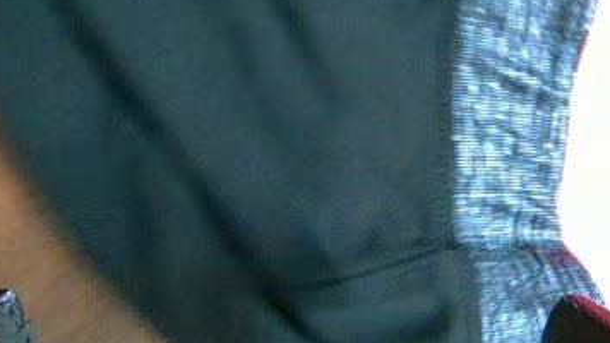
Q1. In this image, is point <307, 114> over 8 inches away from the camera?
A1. no

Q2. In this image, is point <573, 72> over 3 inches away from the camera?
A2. yes

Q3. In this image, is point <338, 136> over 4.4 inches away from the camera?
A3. yes

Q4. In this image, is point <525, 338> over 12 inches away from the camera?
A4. no

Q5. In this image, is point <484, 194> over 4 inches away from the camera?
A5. yes

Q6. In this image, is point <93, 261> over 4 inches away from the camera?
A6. yes

